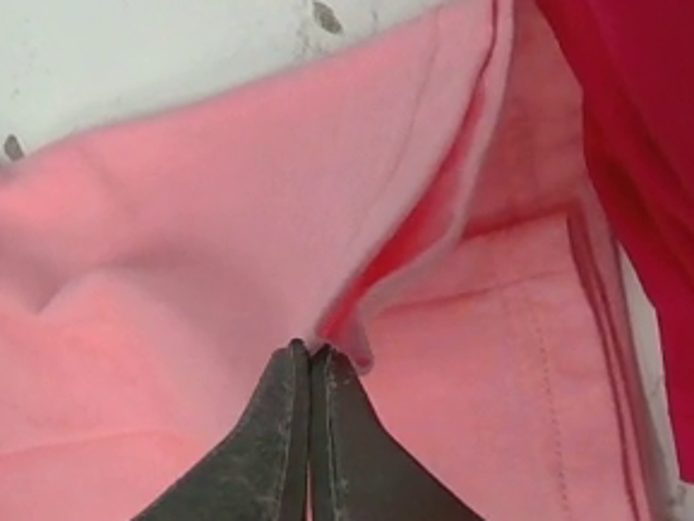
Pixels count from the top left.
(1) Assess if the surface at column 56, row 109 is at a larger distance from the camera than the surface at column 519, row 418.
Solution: Yes.
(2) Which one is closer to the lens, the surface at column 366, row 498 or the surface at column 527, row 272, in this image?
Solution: The surface at column 366, row 498 is closer to the camera.
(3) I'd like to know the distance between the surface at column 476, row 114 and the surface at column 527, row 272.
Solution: Looks like 41 millimetres.
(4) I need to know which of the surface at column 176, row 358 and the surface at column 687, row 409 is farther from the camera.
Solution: Probably the surface at column 176, row 358.
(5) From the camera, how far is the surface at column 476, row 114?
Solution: The surface at column 476, row 114 sits about 231 millimetres away.
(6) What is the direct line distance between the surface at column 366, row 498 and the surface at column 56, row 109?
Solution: Roughly 261 millimetres.
